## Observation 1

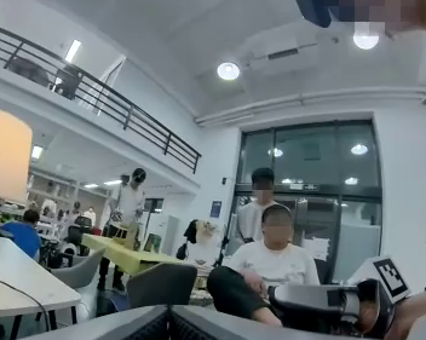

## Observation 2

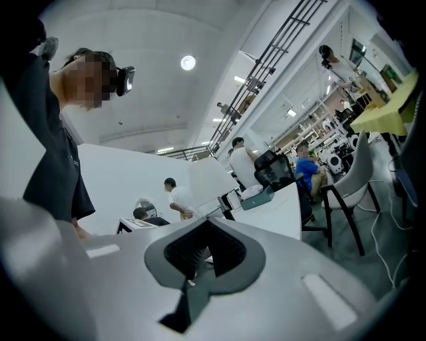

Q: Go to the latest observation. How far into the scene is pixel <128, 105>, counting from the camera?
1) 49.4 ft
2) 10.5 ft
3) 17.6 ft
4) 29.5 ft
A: 2
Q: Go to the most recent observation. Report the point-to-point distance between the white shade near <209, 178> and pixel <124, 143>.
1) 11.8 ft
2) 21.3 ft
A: 2
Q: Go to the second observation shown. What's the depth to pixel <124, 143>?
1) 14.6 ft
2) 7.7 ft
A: 1
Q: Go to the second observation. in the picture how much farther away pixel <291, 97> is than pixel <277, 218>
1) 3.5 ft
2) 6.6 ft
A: 2
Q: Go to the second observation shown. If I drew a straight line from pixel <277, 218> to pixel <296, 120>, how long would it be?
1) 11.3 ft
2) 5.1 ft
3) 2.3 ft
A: 1
